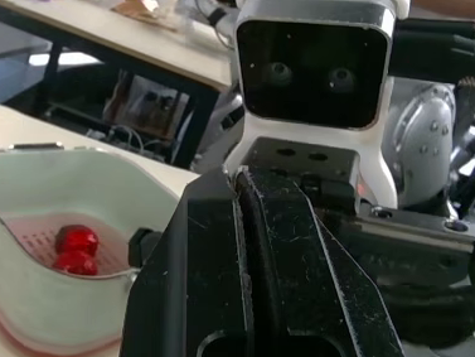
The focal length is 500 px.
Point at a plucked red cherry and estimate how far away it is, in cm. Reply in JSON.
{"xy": [74, 237], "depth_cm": 38.2}
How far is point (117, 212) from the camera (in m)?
0.433
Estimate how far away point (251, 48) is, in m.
0.141
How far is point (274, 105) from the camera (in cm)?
15.5
